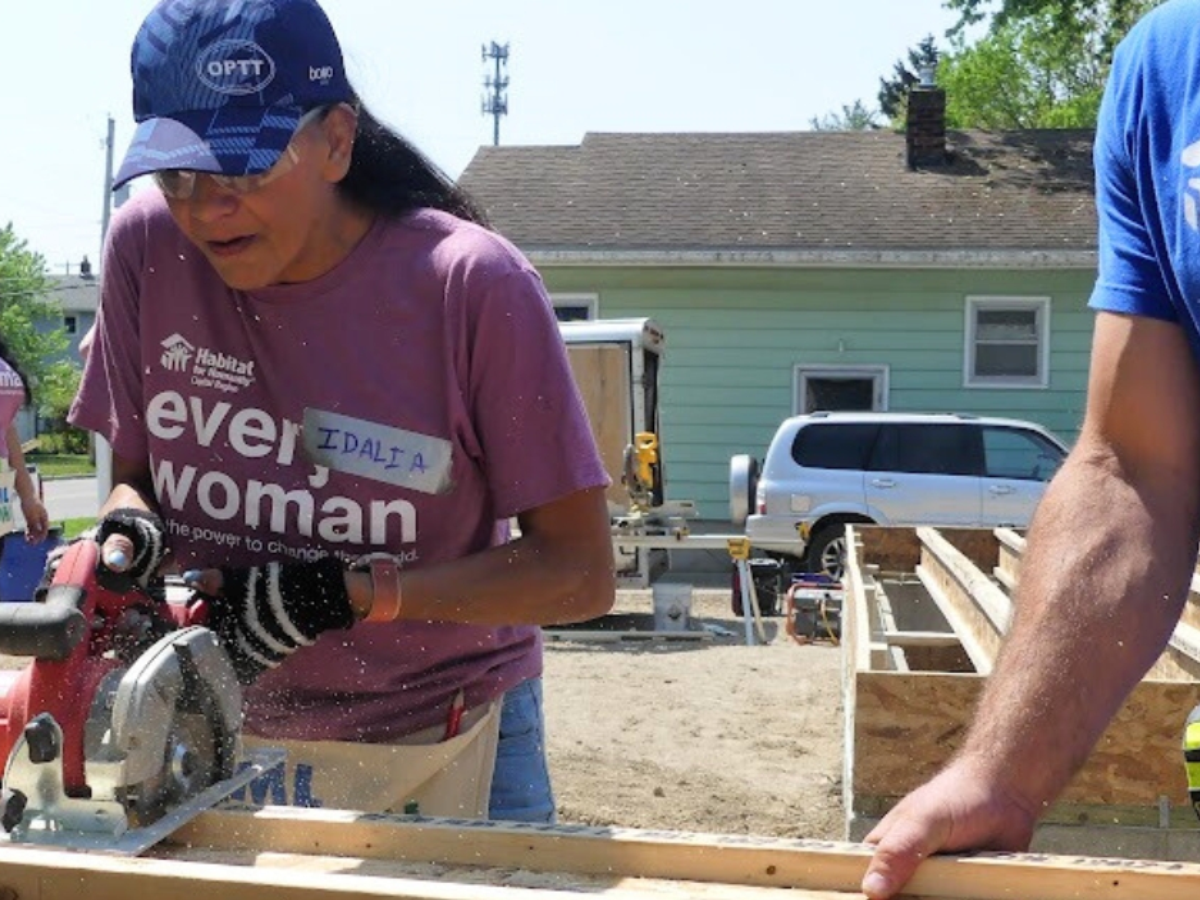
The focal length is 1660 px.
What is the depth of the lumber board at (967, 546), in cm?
935.2
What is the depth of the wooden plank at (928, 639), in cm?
553.1
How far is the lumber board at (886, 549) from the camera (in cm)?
969.5
